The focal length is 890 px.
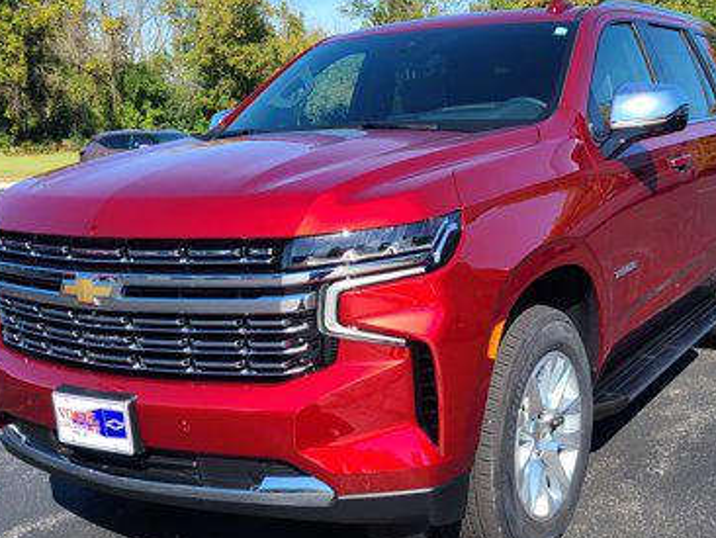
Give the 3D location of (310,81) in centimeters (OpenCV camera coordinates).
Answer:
(-23, -93, 442)

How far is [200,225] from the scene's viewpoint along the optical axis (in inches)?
103

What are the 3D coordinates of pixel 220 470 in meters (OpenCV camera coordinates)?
(-0.42, 0.61, 2.70)

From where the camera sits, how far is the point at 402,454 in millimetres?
2573

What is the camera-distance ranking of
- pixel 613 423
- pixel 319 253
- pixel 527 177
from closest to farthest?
pixel 319 253 < pixel 527 177 < pixel 613 423

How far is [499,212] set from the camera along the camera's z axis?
111 inches

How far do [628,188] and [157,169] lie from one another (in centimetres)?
191

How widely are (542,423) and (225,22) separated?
45976 mm

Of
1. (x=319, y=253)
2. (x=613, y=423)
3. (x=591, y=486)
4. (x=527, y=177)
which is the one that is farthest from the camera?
(x=613, y=423)

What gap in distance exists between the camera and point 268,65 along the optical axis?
47718 millimetres

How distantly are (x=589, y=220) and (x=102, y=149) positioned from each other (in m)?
23.5

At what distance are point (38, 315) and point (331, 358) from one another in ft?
3.79

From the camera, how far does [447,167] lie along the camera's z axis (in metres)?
2.79

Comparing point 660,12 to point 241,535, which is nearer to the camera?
point 241,535

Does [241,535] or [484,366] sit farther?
[241,535]

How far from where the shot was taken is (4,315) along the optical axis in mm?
3295

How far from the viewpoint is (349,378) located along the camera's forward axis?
2.53 m

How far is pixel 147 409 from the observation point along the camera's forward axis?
8.98 feet

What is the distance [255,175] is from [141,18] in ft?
189

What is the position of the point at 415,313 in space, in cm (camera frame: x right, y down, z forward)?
(17, 13, 253)

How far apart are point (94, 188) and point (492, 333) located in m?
1.40

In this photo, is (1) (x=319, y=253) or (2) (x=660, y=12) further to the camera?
(2) (x=660, y=12)

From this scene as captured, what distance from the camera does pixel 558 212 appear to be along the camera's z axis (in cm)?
310
